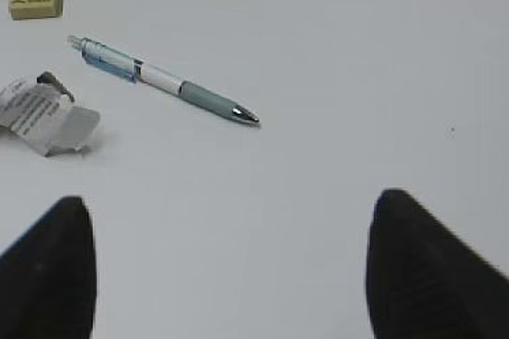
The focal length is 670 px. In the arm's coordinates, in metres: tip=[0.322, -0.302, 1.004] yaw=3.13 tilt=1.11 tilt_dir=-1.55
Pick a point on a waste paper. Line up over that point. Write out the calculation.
Waste paper: at (21, 111)
Where the gripper would land: below the picture
Gap right in the picture: about -0.131 m
Gap up in the picture: about 0.187 m
Picture right, in the arm's axes = (cos(yaw), sin(yaw)) = (cos(3.13), sin(3.13)) = (-1.000, 0.012)
Picture up, in the arm's axes = (-sin(yaw), cos(yaw)) = (-0.012, -1.000)
Move = gap right * picture right + gap up * picture up = -0.131 * (-1.000, 0.012) + 0.187 * (-0.012, -1.000) = (0.129, -0.189) m
Target = tip + move = (0.322, -0.302) + (0.129, -0.189) = (0.451, -0.491) m
Distance to move = sqrt(0.129^2 + (-0.189)^2) = 0.229 m
Lined up to begin with (within 0.02 m)? 0.229 >= 0.02, so no
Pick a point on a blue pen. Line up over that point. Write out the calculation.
Blue pen: at (163, 79)
Where the gripper would land: below the picture
Gap right in the picture: about -0.054 m
Gap up in the picture: about 0.228 m
Picture right, in the arm's axes = (cos(yaw), sin(yaw)) = (cos(3.13), sin(3.13)) = (-1.000, 0.012)
Picture up, in the arm's axes = (-sin(yaw), cos(yaw)) = (-0.012, -1.000)
Move = gap right * picture right + gap up * picture up = -0.054 * (-1.000, 0.012) + 0.228 * (-0.012, -1.000) = (0.051, -0.229) m
Target = tip + move = (0.322, -0.302) + (0.051, -0.229) = (0.373, -0.531) m
Distance to move = sqrt(0.051^2 + (-0.229)^2) = 0.235 m
Lined up to begin with (within 0.02 m)? 0.235 >= 0.02, so no
